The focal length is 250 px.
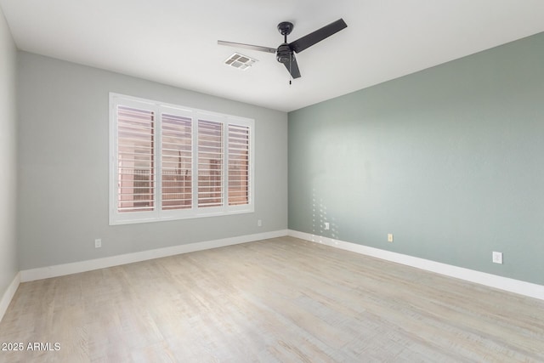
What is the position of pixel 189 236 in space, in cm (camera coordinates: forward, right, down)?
(437, -145, 97)

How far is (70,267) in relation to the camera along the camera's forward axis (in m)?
3.32

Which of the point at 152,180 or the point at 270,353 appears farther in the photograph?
the point at 152,180

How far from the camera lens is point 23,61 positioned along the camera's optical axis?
3.08 metres

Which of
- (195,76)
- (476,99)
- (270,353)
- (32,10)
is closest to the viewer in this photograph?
(270,353)

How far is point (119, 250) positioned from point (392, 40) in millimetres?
4540

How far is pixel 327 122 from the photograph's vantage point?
4.93 meters

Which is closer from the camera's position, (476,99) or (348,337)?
(348,337)

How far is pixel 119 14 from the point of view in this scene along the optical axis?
238 centimetres

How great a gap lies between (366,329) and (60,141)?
4.17 metres

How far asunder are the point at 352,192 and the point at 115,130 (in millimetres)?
3959

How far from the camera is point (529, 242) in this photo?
2742 millimetres

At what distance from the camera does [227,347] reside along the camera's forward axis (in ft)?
6.09

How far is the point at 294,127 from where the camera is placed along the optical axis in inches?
223

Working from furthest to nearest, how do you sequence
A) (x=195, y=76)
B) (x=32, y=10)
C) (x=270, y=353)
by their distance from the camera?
(x=195, y=76), (x=32, y=10), (x=270, y=353)

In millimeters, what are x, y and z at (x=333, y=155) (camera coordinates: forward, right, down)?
(4832, 1194, -510)

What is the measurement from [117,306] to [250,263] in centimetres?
177

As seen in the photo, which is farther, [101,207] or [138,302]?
[101,207]

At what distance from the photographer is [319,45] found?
292 centimetres

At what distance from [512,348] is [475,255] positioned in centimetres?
146

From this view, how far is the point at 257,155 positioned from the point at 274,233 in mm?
1771

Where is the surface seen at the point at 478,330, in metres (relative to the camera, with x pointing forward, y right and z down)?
(2.09, 1.73, 1.24)

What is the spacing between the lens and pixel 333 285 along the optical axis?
118 inches
